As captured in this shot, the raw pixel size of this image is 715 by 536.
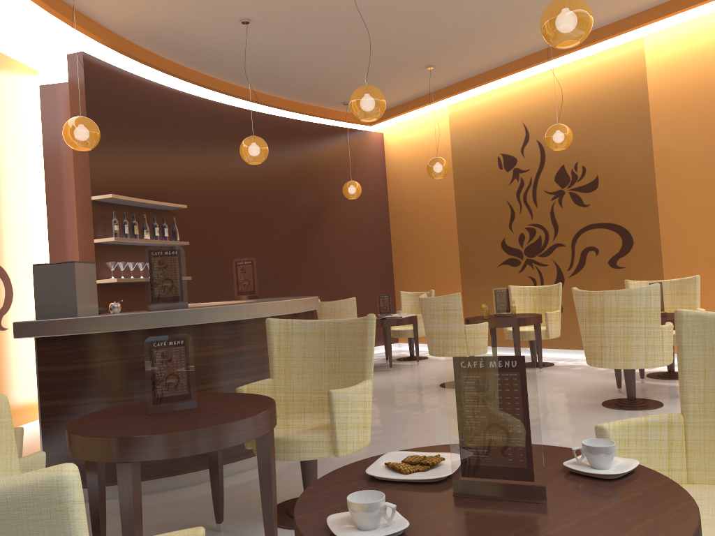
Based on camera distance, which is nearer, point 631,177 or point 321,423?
point 321,423

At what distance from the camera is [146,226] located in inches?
275

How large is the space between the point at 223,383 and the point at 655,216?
5.71 metres

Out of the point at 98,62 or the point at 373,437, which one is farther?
the point at 98,62

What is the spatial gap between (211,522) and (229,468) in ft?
2.61

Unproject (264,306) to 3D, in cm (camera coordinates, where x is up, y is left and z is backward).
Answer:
(-26, 63, -419)

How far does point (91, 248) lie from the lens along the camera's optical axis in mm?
6398

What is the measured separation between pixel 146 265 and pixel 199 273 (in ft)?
13.2

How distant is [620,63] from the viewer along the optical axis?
760cm

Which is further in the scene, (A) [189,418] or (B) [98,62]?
(B) [98,62]

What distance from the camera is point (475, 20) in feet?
22.5

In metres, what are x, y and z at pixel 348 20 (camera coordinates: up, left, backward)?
(2.65, 0.10, -6.63)

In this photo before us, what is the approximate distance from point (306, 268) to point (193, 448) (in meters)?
7.28

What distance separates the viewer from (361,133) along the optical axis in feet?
34.7

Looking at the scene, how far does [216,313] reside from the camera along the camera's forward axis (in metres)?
3.92

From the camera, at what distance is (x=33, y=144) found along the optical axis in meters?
6.73

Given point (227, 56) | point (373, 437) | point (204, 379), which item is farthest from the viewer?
point (227, 56)

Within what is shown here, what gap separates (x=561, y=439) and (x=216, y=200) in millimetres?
5598

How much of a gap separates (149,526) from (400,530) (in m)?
2.47

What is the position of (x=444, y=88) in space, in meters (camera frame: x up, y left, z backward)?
(2.68, -1.29, -9.21)

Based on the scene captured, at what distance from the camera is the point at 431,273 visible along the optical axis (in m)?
10.2

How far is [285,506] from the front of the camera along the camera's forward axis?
3340 mm

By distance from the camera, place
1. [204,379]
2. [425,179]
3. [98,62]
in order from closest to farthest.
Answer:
1. [204,379]
2. [98,62]
3. [425,179]
